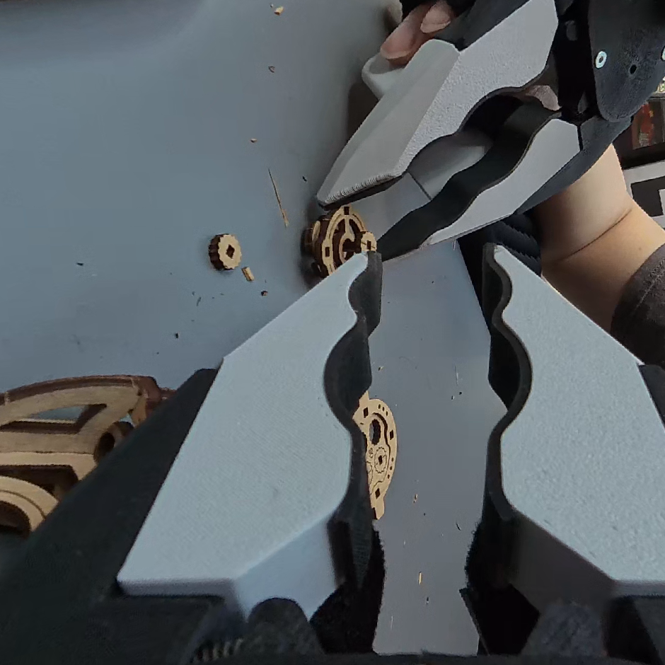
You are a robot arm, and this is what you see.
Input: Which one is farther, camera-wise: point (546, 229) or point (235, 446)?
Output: Point (546, 229), I'd say.
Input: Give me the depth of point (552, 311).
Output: It's 102mm away.
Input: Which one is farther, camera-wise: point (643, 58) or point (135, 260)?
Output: It would be point (643, 58).
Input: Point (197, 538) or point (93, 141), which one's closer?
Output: The closer one is point (197, 538).
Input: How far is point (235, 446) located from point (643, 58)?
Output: They're about 219mm apart.
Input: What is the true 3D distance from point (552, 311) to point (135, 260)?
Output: ~93mm
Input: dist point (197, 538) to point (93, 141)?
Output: Best guess: 93mm.
